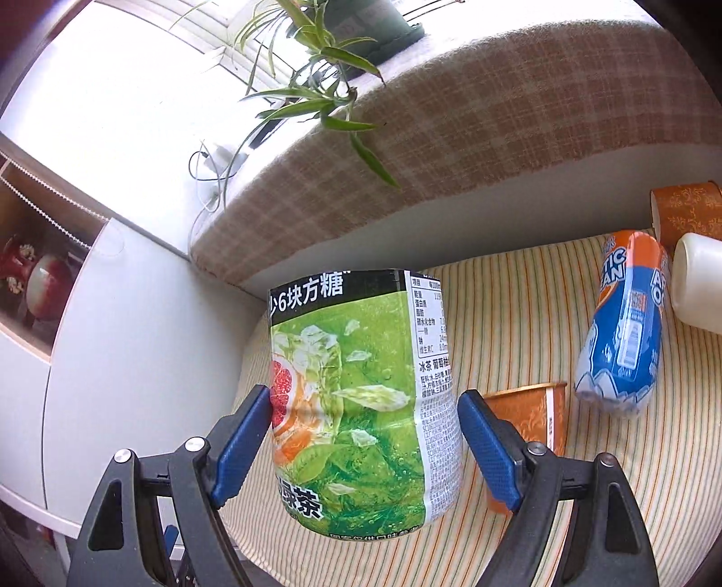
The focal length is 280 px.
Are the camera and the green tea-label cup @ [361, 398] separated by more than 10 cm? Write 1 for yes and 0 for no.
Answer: 0
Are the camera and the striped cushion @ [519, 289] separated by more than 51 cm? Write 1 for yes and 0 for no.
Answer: 0
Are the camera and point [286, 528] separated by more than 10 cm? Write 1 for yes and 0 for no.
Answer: 1
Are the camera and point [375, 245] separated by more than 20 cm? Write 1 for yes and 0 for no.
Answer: 1
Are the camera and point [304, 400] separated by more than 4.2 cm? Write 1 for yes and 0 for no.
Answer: 1
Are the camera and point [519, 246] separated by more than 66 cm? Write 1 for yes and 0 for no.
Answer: 0
